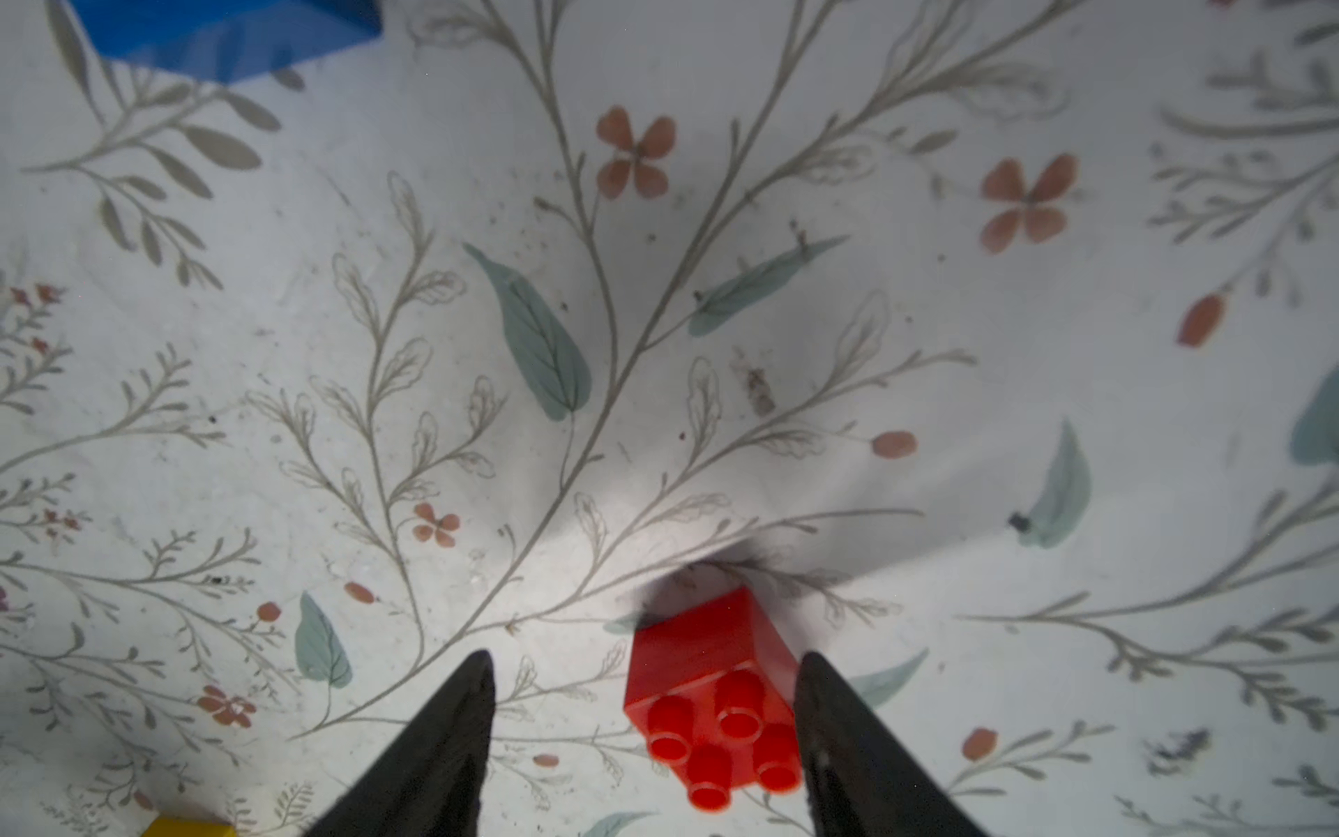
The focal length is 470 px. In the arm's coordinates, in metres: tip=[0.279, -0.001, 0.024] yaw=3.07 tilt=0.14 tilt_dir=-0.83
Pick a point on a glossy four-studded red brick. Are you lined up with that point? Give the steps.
Glossy four-studded red brick: at (714, 695)
Where the gripper would land: (656, 643)
Gap right in the image ≈ 0.012 m
Gap up in the image ≈ -0.003 m
Image right, in the arm's axes = (cos(yaw), sin(yaw)) = (cos(3.07), sin(3.07)) = (-0.997, 0.072)
Image up, in the arm's axes = (-sin(yaw), cos(yaw)) = (-0.072, -0.997)
Move = gap right · image right + gap up · image up = 0.012 · (-0.997, 0.072) + (-0.003) · (-0.072, -0.997) = (-0.012, 0.004) m
New position = tip + move = (0.279, -0.001) + (-0.012, 0.004) = (0.267, 0.003) m
Length of the move = √((-0.012)² + 0.004²) = 0.013 m
Lined up (within 0.02 m)? 0.013 < 0.02, so yes
